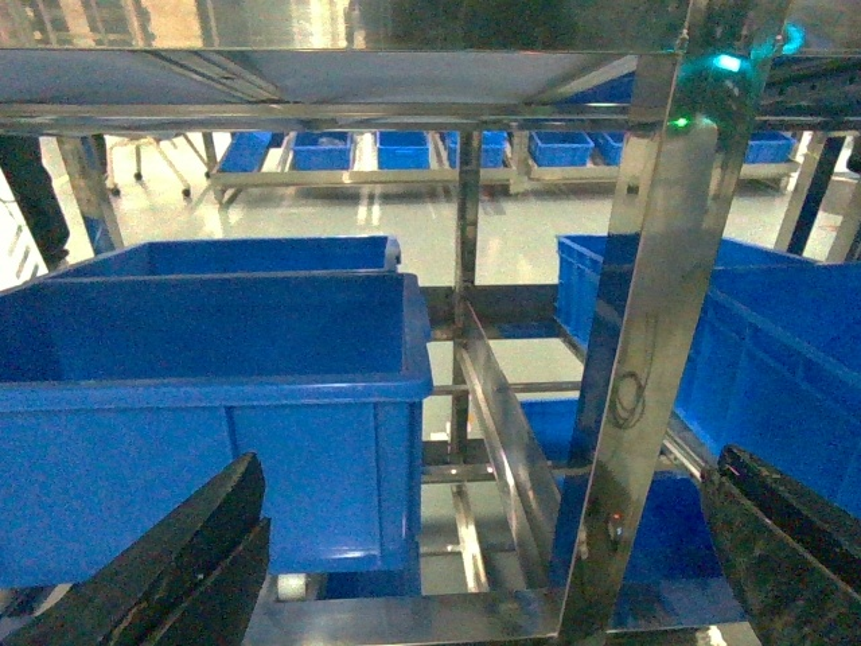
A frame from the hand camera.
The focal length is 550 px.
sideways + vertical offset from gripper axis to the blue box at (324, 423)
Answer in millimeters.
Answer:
Left by 90 mm; down by 177 mm.
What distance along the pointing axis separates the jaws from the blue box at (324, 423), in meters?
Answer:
0.224 m.
